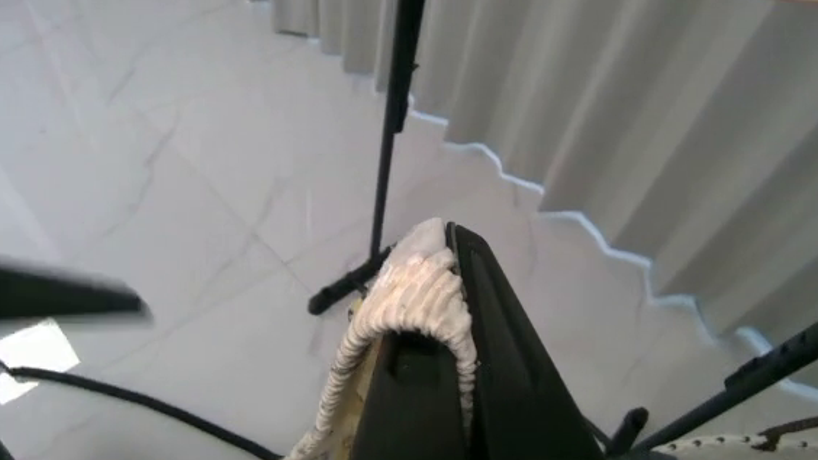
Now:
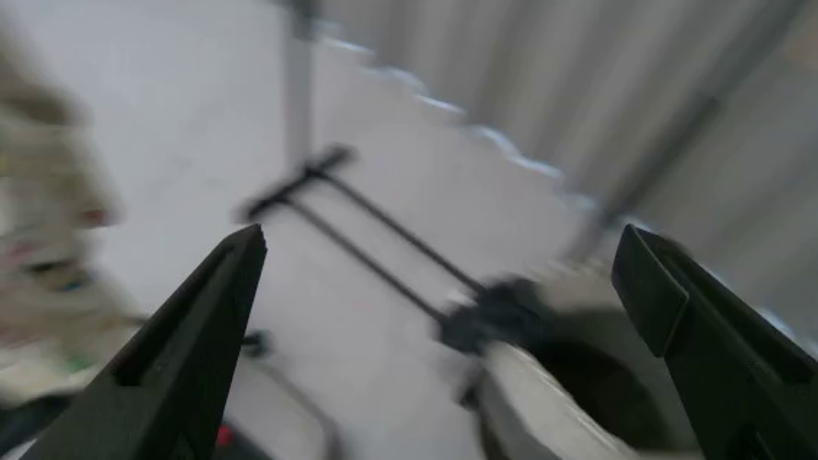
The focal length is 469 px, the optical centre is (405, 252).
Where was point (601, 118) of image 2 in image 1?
[702, 213]
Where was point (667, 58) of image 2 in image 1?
[793, 158]
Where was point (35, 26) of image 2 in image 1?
[117, 98]
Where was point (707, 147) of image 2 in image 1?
out of view
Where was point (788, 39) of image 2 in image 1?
out of view
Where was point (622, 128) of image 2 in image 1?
[730, 228]
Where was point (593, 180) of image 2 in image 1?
[689, 279]
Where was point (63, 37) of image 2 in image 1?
[141, 108]
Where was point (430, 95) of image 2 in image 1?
[502, 173]
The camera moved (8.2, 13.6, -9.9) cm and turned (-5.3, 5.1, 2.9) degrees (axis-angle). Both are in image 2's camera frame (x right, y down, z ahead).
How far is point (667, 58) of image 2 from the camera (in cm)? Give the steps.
Same point in image 1: (793, 158)
Lens distortion: too large to triangulate
Depth ≈ 110.2 cm
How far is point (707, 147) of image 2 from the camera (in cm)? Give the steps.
Same point in image 1: out of view, so can't triangulate
Depth ≈ 116.3 cm
